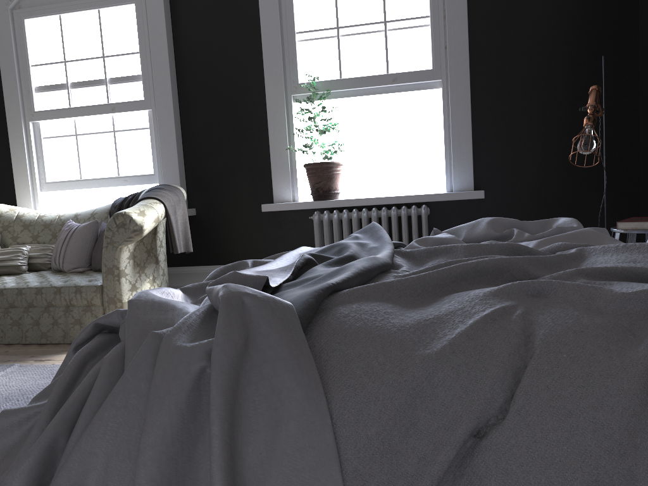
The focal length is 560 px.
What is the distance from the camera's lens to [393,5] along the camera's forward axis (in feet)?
16.3

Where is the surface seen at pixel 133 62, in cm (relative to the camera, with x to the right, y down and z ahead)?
(-186, -188, 548)

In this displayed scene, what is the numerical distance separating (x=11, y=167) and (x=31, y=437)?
5588 mm

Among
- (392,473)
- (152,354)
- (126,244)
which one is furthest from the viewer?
(126,244)

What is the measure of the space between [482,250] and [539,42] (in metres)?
3.58

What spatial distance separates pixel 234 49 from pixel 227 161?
1061 mm

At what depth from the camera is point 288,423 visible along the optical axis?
3.79ft

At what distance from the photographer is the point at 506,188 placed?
504cm

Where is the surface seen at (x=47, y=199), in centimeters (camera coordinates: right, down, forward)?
(-304, -60, 615)

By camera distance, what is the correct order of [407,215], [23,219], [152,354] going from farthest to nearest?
[23,219], [407,215], [152,354]

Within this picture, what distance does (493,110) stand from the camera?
4.98 metres

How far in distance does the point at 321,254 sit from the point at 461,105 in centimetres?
326

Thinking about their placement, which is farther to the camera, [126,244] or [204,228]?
[204,228]

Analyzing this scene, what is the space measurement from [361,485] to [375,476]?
3 cm

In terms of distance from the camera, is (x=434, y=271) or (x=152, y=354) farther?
(x=434, y=271)

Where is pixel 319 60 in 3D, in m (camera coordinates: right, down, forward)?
(-0.04, -1.78, 5.14)

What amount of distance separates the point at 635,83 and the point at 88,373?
498 cm

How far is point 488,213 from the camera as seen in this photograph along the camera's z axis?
16.7 ft

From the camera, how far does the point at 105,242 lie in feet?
13.2

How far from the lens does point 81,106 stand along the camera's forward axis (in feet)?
18.4

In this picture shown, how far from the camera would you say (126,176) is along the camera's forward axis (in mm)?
5672

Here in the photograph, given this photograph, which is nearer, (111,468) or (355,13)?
(111,468)

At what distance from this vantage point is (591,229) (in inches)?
83.2
